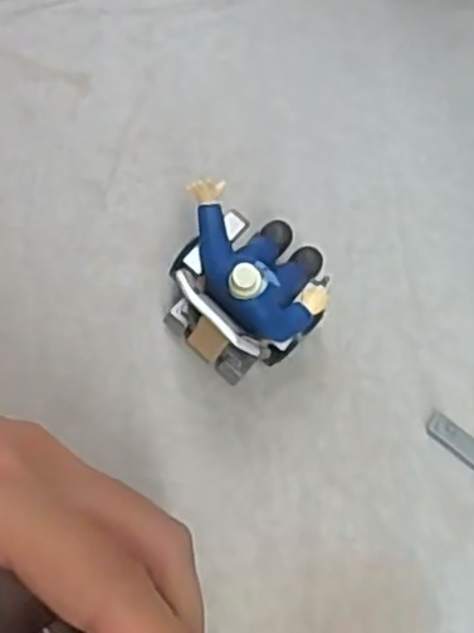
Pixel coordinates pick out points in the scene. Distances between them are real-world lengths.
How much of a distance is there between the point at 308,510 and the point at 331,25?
184mm

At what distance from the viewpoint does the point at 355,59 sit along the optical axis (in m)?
0.312

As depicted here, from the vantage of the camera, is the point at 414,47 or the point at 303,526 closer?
the point at 303,526

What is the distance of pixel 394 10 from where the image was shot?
32.1 centimetres

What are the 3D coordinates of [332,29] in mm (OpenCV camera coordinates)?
(38, -115, 314)

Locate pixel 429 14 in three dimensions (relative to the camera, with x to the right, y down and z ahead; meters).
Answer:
(0.079, -0.124, 0.322)

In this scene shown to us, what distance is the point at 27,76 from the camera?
0.297m

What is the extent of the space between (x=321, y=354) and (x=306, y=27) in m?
0.132

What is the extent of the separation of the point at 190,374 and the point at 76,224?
0.066 meters

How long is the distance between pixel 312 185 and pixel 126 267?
76 mm

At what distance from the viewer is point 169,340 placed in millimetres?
276

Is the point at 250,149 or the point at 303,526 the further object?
the point at 250,149

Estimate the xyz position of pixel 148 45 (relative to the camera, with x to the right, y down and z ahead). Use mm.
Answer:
(-34, -105, 306)

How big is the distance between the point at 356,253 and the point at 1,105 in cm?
14.1

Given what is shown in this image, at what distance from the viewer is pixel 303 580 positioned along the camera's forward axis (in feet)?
0.866

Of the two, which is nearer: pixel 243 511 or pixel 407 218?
pixel 243 511

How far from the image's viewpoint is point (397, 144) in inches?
12.16

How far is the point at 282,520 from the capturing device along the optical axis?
267 mm

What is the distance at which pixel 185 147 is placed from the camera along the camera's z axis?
297mm

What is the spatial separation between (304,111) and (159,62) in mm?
60

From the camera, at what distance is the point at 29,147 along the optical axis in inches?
11.35
